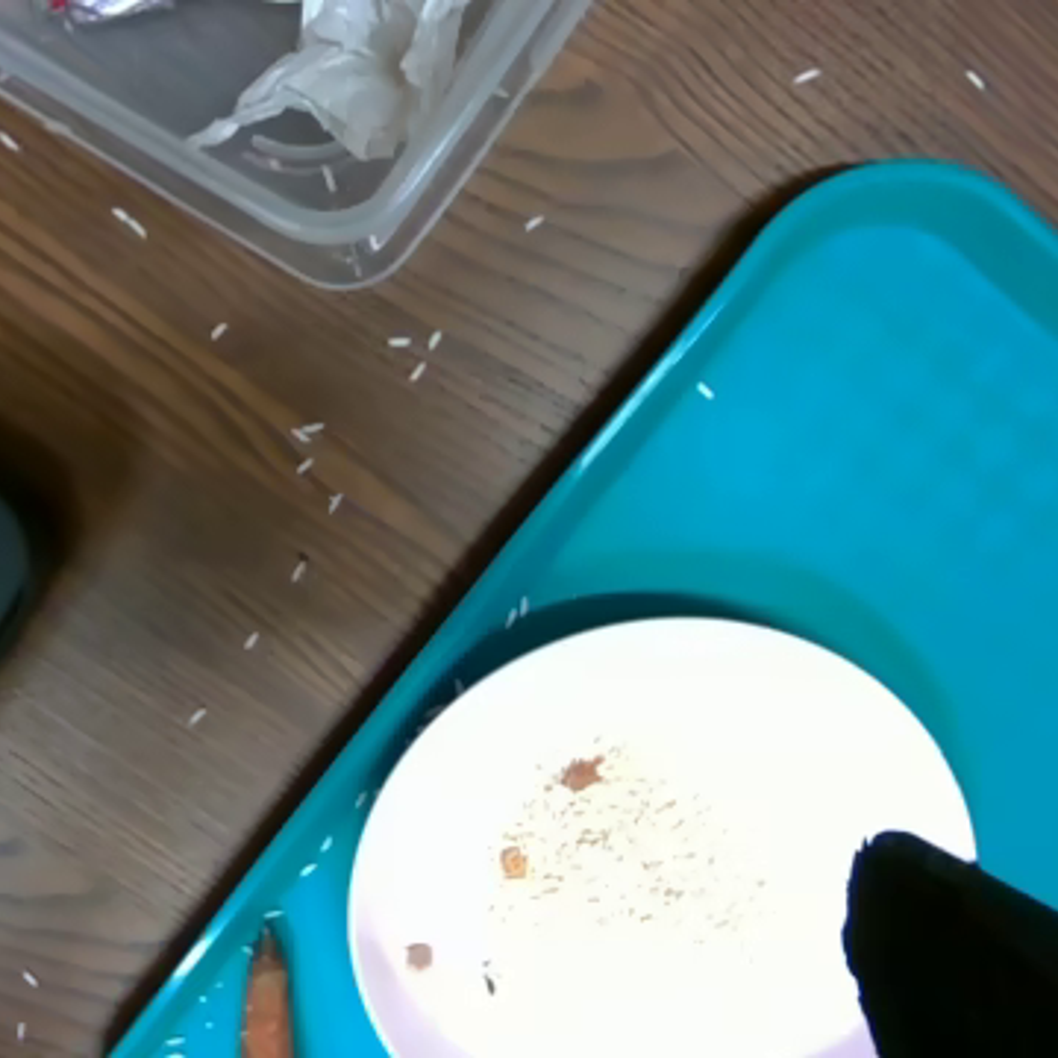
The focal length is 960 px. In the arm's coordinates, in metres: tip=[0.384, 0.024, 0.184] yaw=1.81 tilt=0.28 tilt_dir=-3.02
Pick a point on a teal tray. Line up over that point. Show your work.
Teal tray: at (965, 474)
Spot straight below the gripper: (370, 529)
Error right in the image ≈ 0.174 m
Error up in the image ≈ 0.019 m
Image right, in the arm's axes = (cos(yaw), sin(yaw)) = (cos(1.81), sin(1.81)) = (-0.237, 0.972)
Image up, in the arm's axes = (-sin(yaw), cos(yaw)) = (-0.972, -0.237)
Move = error right × image right + error up × image up = 0.174 × (-0.237, 0.972) + 0.019 × (-0.972, -0.237) = (-0.060, 0.165) m
New position = tip + move = (0.384, 0.024) + (-0.060, 0.165) = (0.324, 0.189) m
Length of the move = √((-0.060)² + 0.165²) = 0.176 m
Already lined up (within 0.02 m)? 0.176 ≥ 0.02, so no
